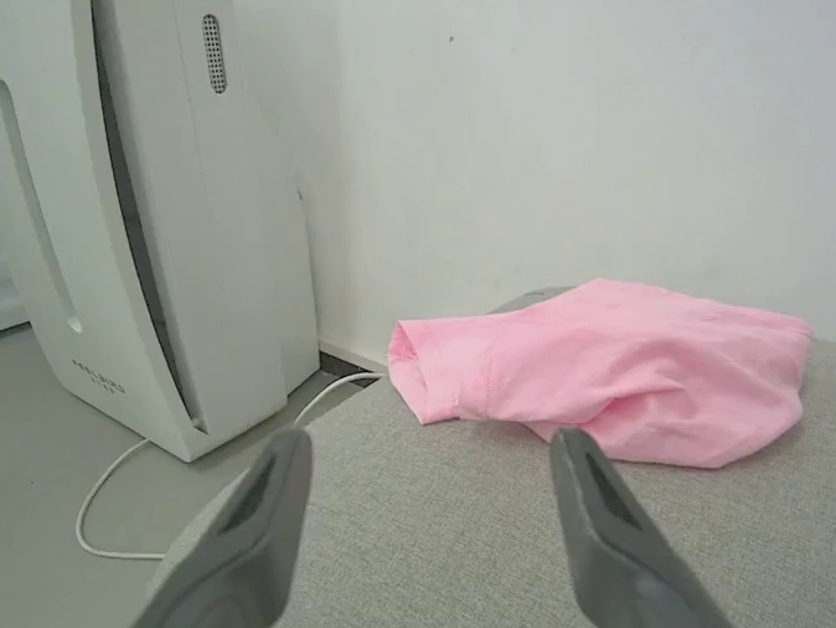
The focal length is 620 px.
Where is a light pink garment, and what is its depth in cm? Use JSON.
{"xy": [636, 363], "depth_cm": 33.3}
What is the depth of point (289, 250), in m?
1.013
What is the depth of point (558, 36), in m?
0.691
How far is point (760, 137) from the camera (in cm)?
61.5
